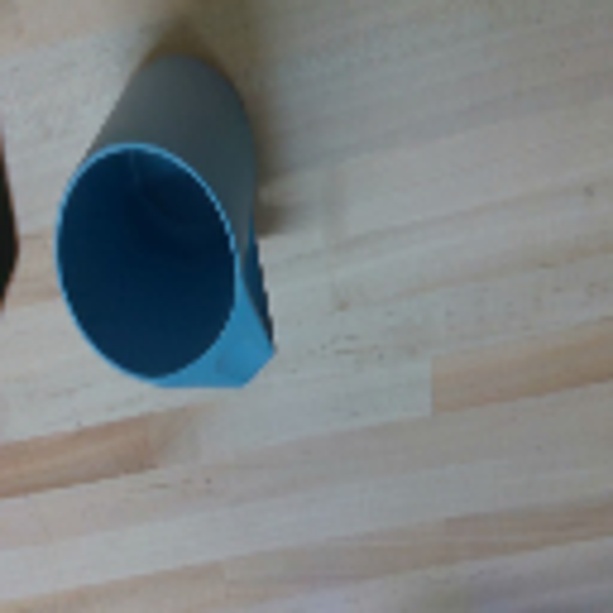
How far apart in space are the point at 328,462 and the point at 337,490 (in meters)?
0.021

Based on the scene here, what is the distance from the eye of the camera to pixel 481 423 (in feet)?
1.345

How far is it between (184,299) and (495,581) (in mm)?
303

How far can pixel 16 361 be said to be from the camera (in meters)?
0.392

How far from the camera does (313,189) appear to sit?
353mm

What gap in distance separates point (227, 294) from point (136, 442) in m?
0.156

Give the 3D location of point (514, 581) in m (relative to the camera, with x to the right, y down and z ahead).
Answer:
(0.161, 0.161, 0.463)

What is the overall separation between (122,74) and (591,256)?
0.941ft

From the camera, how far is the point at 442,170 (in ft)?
1.137

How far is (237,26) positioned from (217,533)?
27.6 centimetres

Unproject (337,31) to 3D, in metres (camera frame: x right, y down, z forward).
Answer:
(0.016, -0.110, 0.318)

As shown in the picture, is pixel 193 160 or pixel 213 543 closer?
pixel 193 160

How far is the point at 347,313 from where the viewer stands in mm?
382

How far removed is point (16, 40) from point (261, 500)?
0.894ft

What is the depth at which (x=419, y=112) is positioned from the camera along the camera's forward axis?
0.334 m

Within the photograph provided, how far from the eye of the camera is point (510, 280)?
37.1 cm

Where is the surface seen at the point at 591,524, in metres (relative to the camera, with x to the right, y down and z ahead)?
(0.210, 0.122, 0.442)

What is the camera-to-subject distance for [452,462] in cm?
42.1

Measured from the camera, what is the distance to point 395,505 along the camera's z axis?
43.6 centimetres

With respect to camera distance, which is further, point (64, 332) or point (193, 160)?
point (64, 332)
